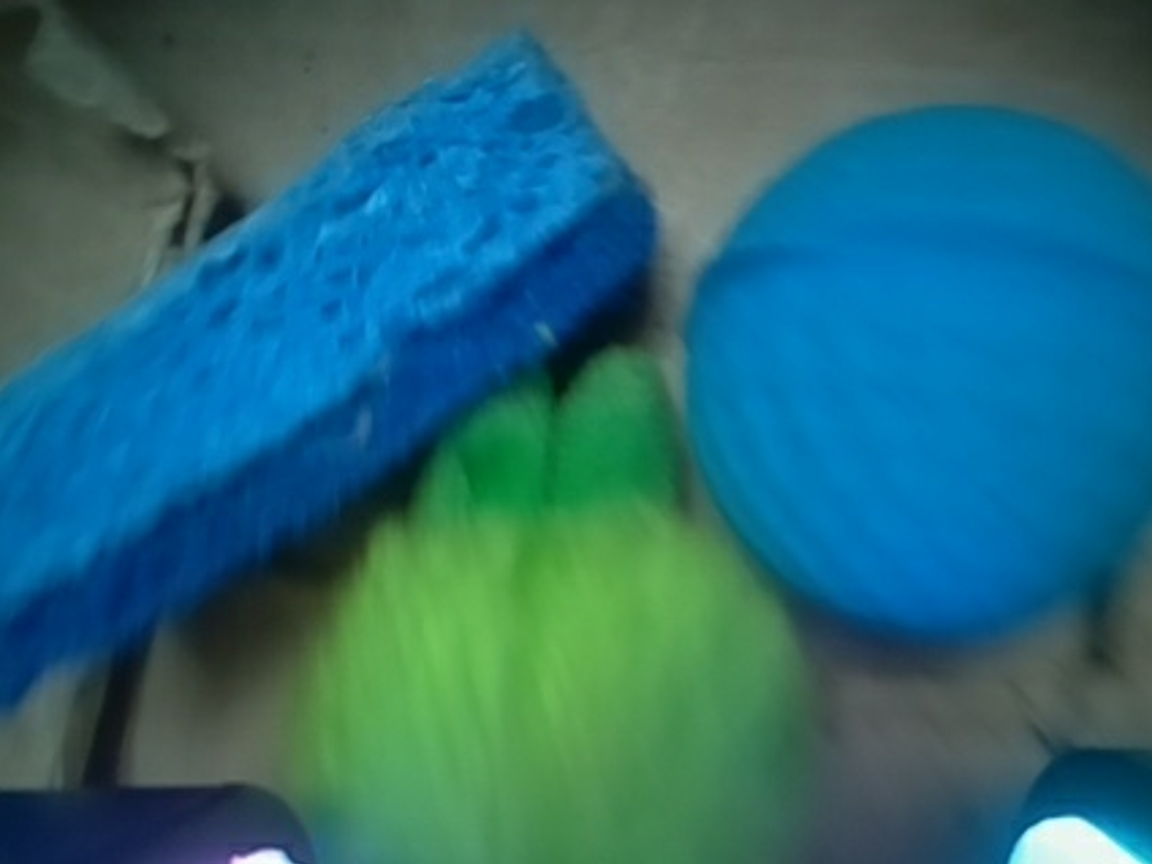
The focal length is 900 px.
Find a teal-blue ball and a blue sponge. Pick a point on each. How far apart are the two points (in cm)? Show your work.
Teal-blue ball: at (955, 340), depth ≈ 5.8 cm
Blue sponge: at (139, 468), depth ≈ 6.8 cm
Gap in the image plane ≈ 6.0 cm
Depth gap = 6.8 − 5.8 = 1.0 cm
Distance = √(gap in the image plane² + depth gap²) = √(6.0² + 1.0²) = 6.1 cm
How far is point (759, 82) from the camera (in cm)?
9.2
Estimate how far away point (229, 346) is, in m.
0.070
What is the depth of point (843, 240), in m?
0.061
